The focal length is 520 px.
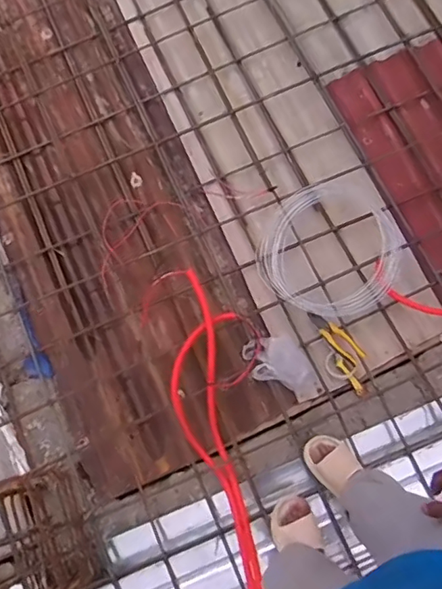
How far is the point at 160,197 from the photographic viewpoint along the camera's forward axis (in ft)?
5.60

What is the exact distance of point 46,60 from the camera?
185.2 cm

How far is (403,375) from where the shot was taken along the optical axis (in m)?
1.49

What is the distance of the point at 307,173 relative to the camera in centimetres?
170.7

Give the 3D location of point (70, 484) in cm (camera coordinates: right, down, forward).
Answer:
(-42.8, 54.2, 147.8)

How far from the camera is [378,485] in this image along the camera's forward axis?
100.6 cm

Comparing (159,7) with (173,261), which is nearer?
(173,261)

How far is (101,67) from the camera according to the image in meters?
1.85

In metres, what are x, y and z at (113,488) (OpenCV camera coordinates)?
(-0.313, 0.562, 1.505)

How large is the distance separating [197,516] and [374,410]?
57.9cm

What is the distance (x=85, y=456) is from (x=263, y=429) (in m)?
0.52

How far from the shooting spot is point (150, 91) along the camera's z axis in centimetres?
182.2

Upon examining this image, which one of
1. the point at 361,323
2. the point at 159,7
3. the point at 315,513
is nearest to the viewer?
the point at 315,513

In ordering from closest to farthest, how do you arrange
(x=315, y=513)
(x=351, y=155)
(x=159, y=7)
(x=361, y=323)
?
(x=315, y=513) → (x=361, y=323) → (x=351, y=155) → (x=159, y=7)

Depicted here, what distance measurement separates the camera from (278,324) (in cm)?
156.1

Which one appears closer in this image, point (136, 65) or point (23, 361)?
point (23, 361)

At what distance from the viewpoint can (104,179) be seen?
5.702 ft

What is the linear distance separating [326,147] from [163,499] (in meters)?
1.19

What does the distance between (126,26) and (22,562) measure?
174.9 centimetres

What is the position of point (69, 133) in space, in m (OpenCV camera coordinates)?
(-0.510, -0.542, 1.768)

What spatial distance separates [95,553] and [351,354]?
0.90m

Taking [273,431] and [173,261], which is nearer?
[273,431]

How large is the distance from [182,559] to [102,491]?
299 millimetres
